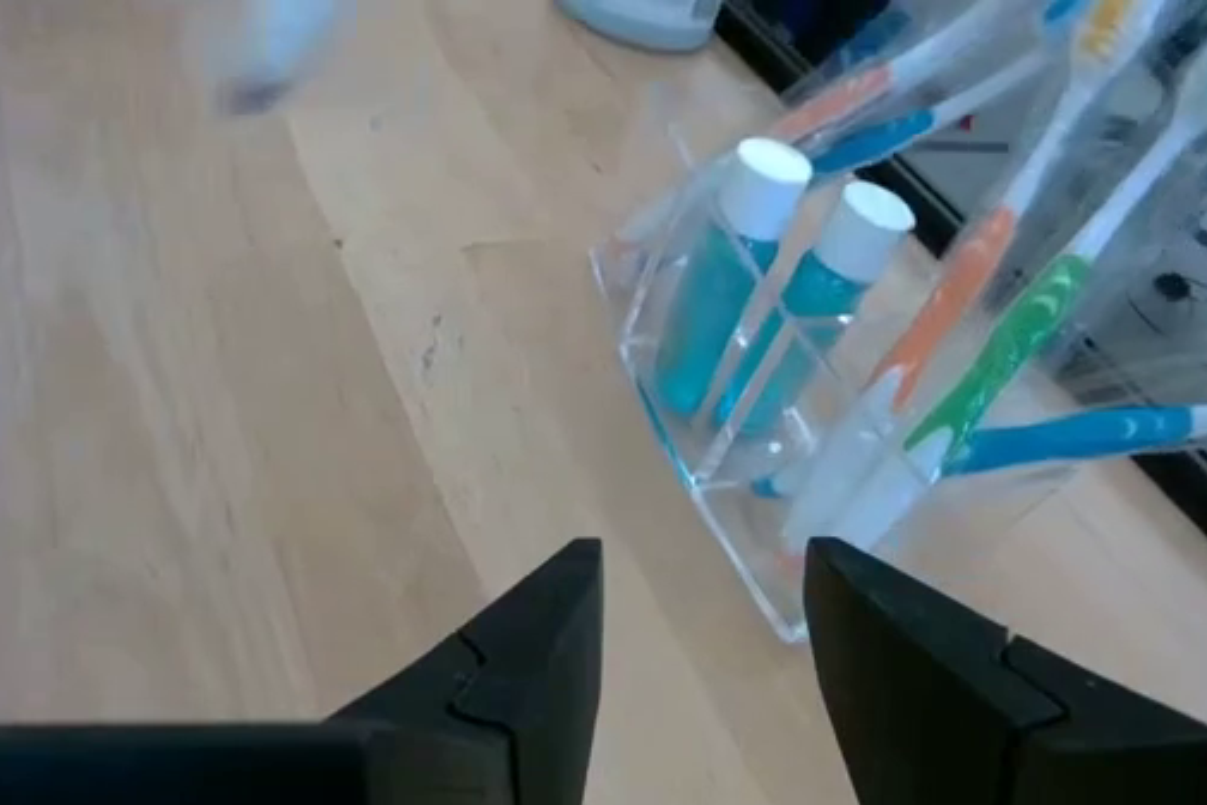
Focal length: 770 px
measured depth of the small blue bottle @ (760, 192): 21 cm
the small blue bottle @ (760, 192) span: 9 cm
